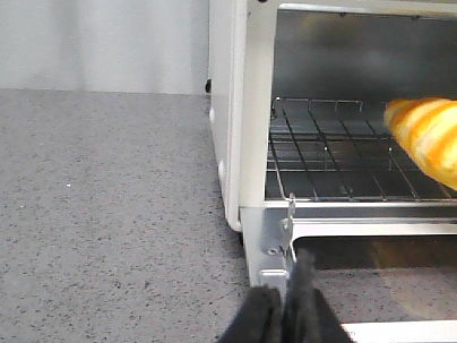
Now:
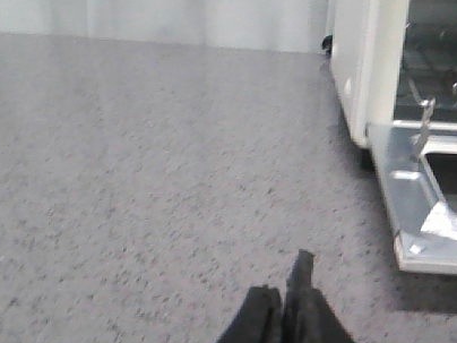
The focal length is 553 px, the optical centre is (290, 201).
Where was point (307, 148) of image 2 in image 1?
[186, 223]
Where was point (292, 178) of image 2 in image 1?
[169, 264]
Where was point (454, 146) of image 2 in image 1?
[320, 229]
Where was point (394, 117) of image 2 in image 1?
[266, 197]
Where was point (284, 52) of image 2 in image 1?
[168, 95]
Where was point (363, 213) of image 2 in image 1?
[238, 302]
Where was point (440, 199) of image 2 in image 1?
hidden
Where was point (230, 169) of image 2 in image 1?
[105, 259]
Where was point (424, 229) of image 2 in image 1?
hidden
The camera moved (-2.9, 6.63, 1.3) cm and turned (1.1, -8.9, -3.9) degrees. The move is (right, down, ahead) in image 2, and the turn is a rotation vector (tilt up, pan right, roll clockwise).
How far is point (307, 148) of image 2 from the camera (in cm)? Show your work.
Same point in image 1: (186, 223)
Lens distortion: small
Without the rotation = (186, 223) rotated by (-1.1, 8.9, 3.9) degrees = (271, 229)
Disparity in y = 229 − 148 = 81 px
Pixels from centre = 229 − 201 = 28 px
Depth = (focal length × move down − pixels from centre × move ahead) ÷ disparity = (553 × 6.63 − 28 × 1.3) ÷ 81 = (3666.39 − 36.4) ÷ 81 = 3629.99 ÷ 81 = 44.8 cm
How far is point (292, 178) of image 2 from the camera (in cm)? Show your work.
Same point in image 1: (169, 264)
Lens distortion: small
Without the rotation = (169, 264) rotated by (-1.1, 8.9, 3.9) degrees = (252, 268)
Disparity in y = 268 − 178 = 90 px
Pixels from centre = 268 − 201 = 67 px
Depth = (focal length × move down − pixels from centre × move ahead) ÷ disparity = (553 × 6.63 − 67 × 1.3) ÷ 90 = (3666.39 − 87.1) ÷ 90 = 3579.29 ÷ 90 = 39.8 cm
